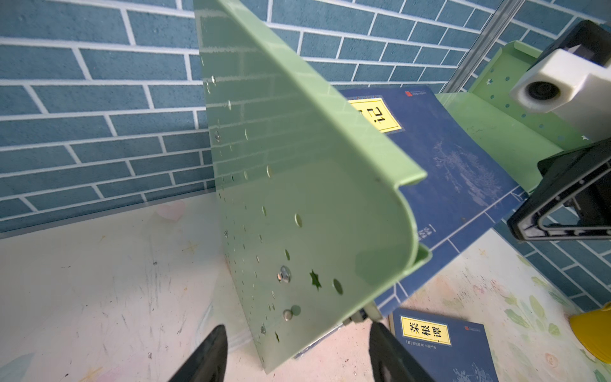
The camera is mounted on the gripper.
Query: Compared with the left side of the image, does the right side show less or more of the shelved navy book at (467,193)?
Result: more
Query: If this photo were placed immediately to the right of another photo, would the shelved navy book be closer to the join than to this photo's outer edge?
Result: no
